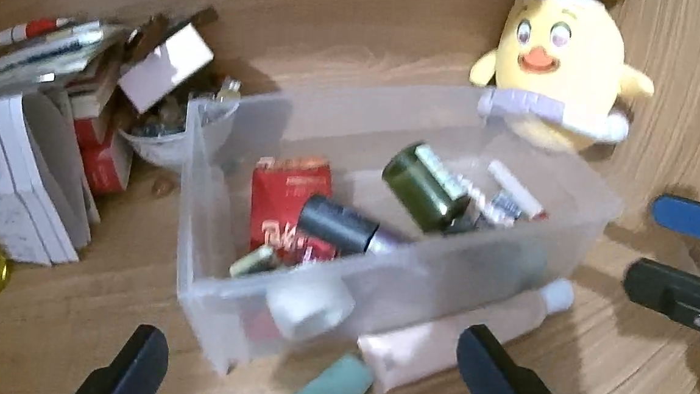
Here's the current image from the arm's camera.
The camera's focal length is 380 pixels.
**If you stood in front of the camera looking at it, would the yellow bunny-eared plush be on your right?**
no

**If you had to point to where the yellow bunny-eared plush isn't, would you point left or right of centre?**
left

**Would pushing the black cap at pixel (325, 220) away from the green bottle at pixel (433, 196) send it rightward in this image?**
no

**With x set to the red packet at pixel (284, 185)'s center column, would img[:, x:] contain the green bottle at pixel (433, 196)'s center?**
yes

